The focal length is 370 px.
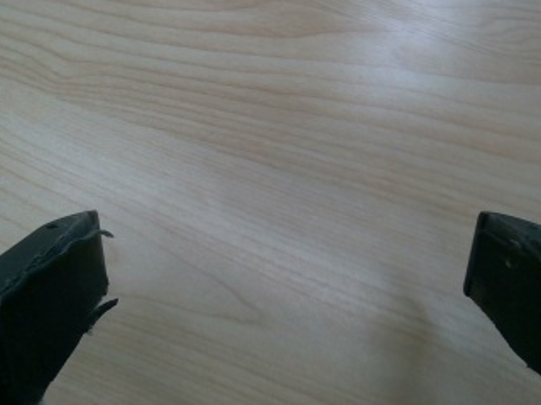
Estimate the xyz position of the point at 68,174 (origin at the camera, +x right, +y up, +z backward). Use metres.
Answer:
(-0.068, 0.009, -0.120)

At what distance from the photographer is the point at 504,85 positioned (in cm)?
14.7

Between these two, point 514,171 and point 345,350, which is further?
point 514,171

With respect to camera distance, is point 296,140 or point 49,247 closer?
point 49,247

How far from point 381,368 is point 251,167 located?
0.072m

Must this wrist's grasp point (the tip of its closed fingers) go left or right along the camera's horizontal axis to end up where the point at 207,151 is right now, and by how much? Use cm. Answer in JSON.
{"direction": "left", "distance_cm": 2.6}

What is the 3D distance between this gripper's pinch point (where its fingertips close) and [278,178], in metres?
0.018

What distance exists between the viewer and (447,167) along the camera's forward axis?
0.129m

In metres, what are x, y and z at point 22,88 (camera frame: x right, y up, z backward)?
(-0.094, 0.043, -0.135)

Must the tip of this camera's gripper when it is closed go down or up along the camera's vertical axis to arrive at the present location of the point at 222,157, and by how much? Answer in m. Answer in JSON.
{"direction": "up", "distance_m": 0.022}

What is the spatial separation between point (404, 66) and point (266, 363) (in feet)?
0.404

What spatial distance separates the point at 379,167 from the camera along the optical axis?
12.8 centimetres

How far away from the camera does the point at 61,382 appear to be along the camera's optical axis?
0.306 ft

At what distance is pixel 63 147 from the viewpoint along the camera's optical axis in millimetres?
124

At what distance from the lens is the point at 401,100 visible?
14.1 centimetres

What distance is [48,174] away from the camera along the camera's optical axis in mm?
119

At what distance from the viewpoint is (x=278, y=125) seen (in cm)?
13.3

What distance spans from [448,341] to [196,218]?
0.081 m

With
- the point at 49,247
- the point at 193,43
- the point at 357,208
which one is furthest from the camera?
the point at 193,43

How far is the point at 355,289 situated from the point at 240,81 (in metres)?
0.087

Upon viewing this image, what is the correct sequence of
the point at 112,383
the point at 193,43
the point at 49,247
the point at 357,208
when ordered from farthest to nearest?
the point at 193,43, the point at 357,208, the point at 112,383, the point at 49,247

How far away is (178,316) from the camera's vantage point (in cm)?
10.3

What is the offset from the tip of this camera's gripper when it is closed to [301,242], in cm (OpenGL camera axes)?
(0.6, -0.6, -0.2)

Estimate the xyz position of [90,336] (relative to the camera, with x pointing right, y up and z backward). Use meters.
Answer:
(-0.049, -0.037, -0.098)

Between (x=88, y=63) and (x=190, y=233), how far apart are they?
0.085 meters

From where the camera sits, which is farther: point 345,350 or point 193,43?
point 193,43

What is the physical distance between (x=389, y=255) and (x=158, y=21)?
13.2 cm
